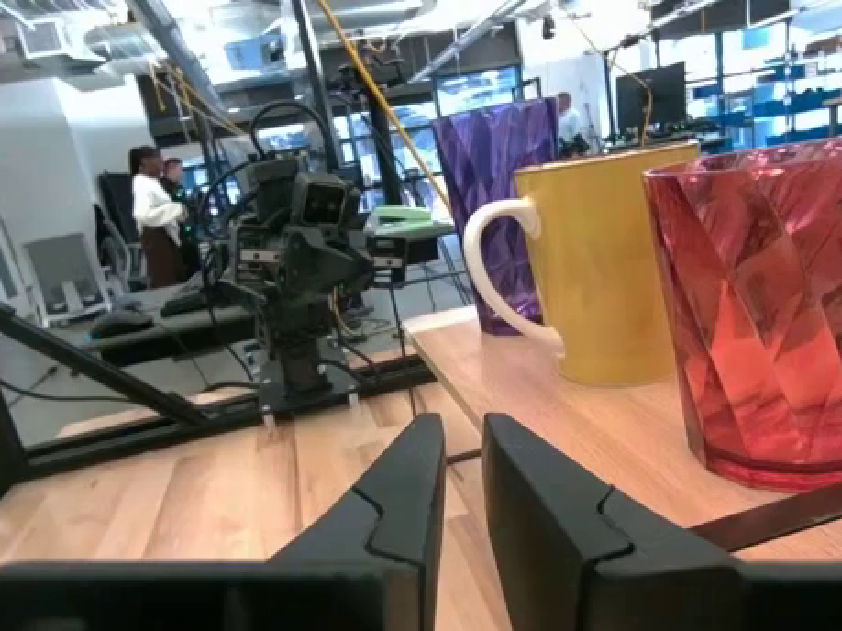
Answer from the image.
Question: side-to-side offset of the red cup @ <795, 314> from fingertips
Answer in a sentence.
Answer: My estimate is 106 mm right.

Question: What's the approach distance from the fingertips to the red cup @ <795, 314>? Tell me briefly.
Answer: 75 mm.

